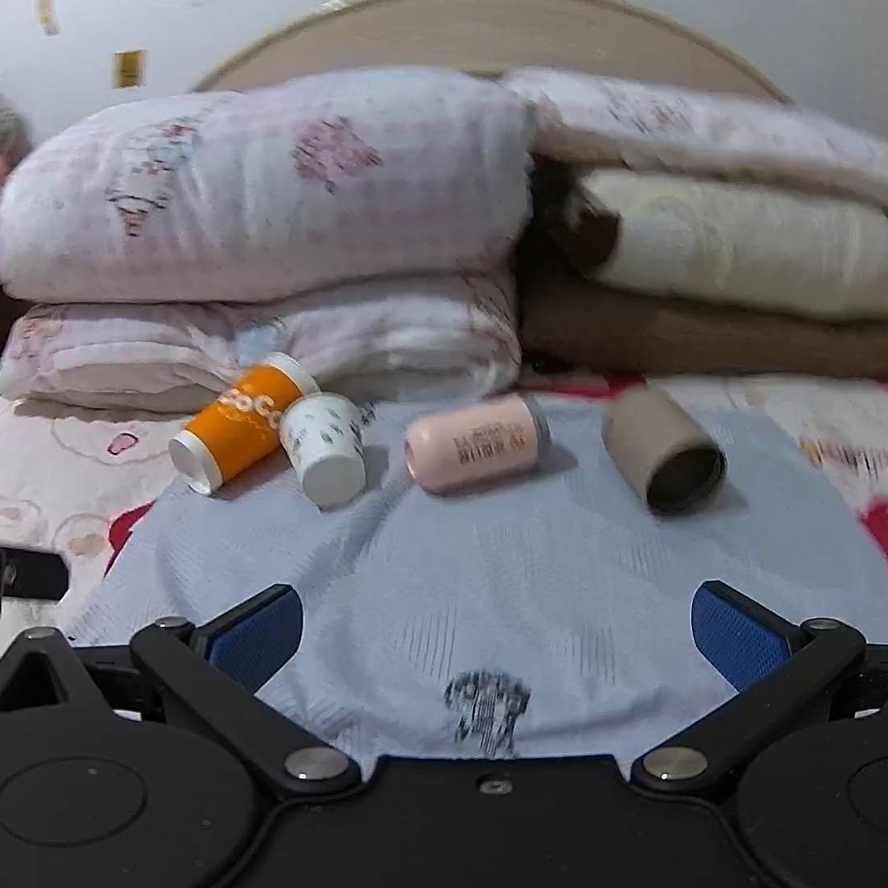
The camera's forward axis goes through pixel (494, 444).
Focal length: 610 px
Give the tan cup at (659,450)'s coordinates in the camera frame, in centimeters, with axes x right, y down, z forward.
12.7, -0.3, 45.5
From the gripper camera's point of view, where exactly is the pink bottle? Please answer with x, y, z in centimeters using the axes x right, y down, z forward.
-2.3, -0.5, 48.6
